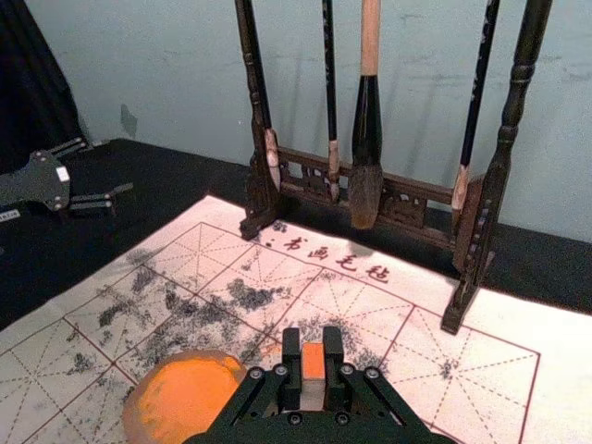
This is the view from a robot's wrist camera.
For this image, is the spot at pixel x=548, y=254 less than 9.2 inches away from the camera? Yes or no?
No
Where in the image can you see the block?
x=314, y=362
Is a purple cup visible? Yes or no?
No
